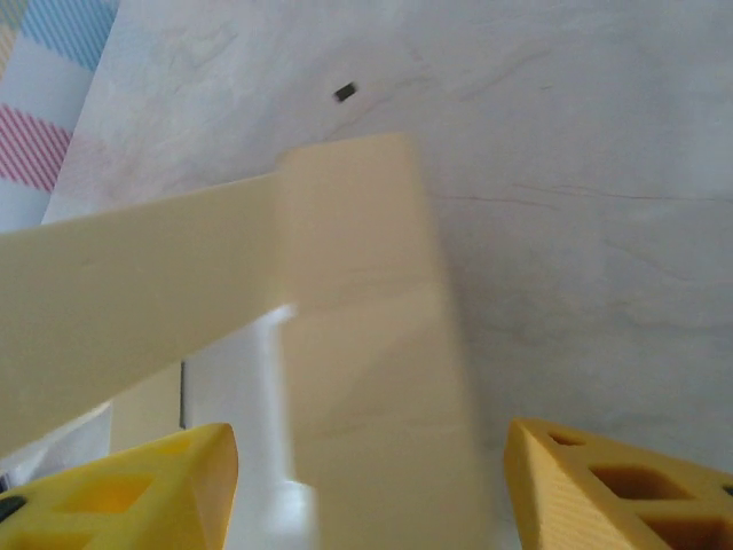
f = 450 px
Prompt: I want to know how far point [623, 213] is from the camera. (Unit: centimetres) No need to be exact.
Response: 15 cm

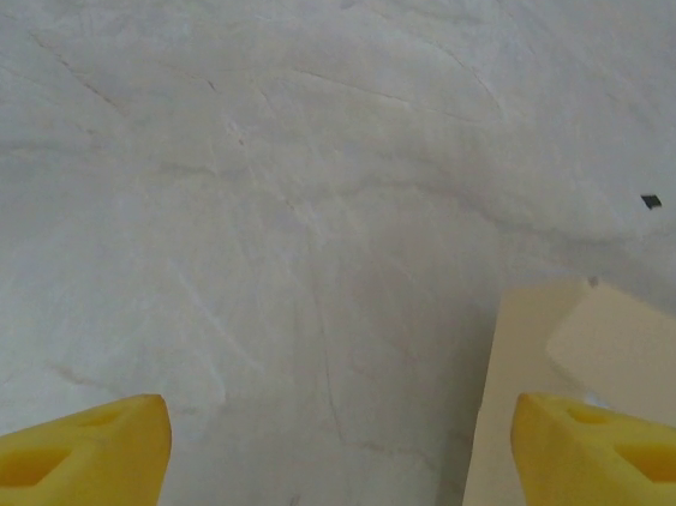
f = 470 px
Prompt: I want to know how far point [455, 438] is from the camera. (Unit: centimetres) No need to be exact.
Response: 20 cm

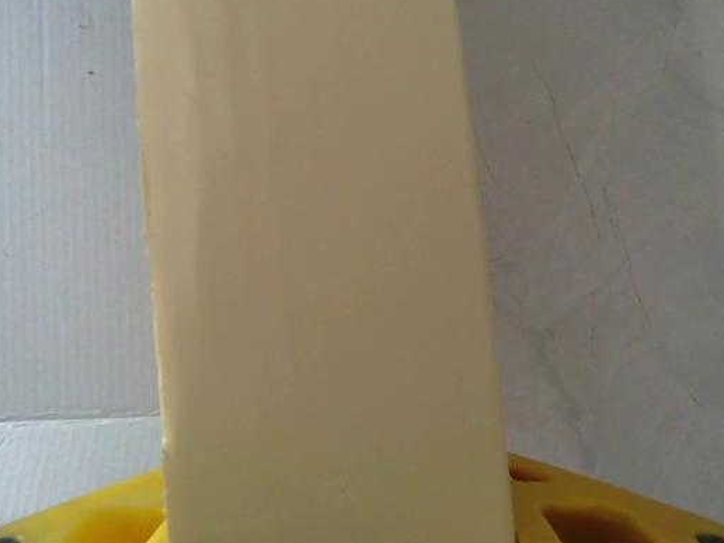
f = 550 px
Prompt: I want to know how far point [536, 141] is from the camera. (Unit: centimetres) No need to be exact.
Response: 22 cm

